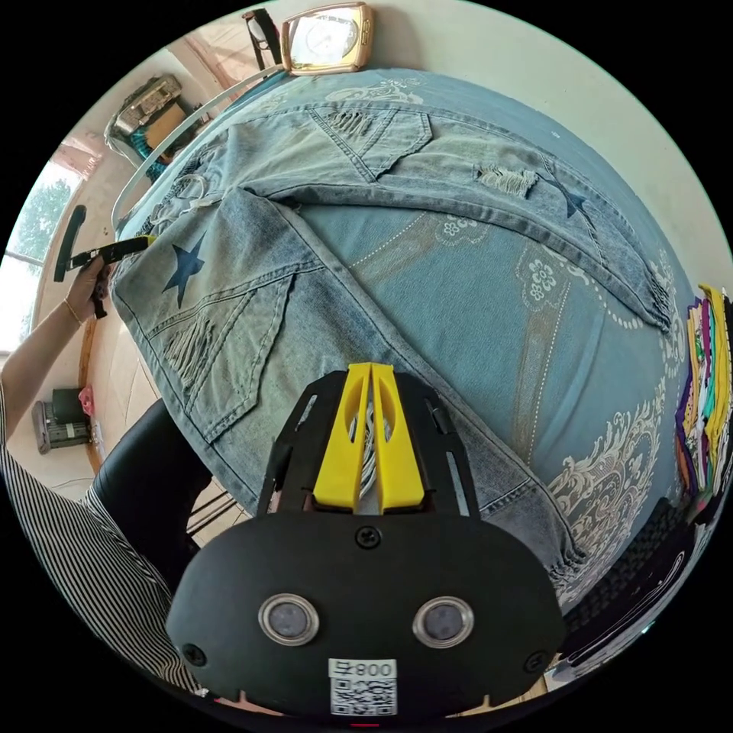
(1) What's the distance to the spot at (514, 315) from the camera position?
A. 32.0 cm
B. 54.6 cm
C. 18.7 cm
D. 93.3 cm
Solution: C
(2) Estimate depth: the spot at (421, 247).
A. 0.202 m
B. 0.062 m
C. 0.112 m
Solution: A
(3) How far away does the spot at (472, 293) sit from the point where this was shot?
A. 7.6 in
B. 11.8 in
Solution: A
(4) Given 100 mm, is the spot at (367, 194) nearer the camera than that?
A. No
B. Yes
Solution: A
